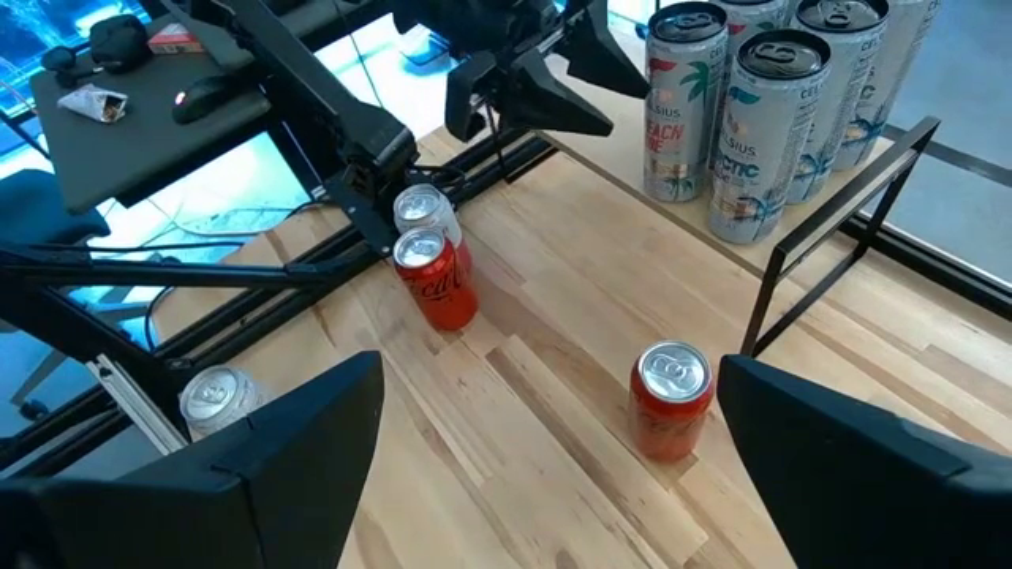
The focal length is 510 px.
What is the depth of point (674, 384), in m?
0.387
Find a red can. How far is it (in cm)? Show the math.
Pixel: (430, 269)
Endpoints: (412, 293), (460, 263)
Apparent size = √((460 − 412)² + (293 − 263)²) = 57 px
Physical size ≈ 6.0 cm
Distance = focal length × physical size ÷ apparent size = 510 × 6.0 ÷ 57 = 53.7 cm
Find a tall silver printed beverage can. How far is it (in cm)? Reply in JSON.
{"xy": [781, 62], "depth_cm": 31.5}
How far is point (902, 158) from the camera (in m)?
0.419
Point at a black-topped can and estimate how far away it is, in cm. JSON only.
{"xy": [845, 22], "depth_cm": 32.7}
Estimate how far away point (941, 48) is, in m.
2.020
